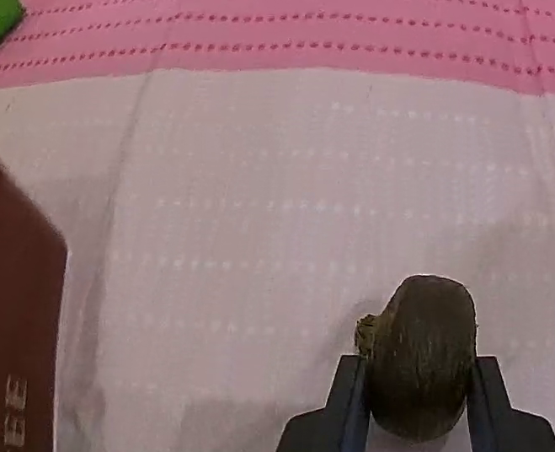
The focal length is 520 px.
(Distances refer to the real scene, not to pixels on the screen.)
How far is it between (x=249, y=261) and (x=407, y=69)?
3.76 inches

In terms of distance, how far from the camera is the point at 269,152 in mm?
178

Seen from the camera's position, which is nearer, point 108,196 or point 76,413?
point 76,413

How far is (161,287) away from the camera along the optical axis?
0.521 feet

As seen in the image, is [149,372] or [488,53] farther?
[488,53]

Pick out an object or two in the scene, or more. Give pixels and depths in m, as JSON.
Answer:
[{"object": "pink-and-white cloth", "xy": [508, 21], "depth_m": 0.199}, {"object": "dark brown fruit", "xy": [424, 354], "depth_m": 0.103}]

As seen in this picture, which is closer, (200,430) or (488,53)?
(200,430)

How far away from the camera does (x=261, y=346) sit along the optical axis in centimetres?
14.6

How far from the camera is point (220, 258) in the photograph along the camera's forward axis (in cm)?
16.1

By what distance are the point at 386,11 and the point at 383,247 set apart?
4.42 inches

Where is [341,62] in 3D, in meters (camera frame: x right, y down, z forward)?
(0.023, -0.063, 0.194)

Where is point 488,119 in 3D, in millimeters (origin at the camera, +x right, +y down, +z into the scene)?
(75, -39, 173)

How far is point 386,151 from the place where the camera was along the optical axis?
0.172m

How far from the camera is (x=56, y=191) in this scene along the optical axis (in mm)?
184

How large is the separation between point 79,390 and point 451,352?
0.111 m

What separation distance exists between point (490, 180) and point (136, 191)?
0.121m

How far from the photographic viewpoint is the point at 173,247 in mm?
165

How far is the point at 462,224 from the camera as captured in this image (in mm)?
155
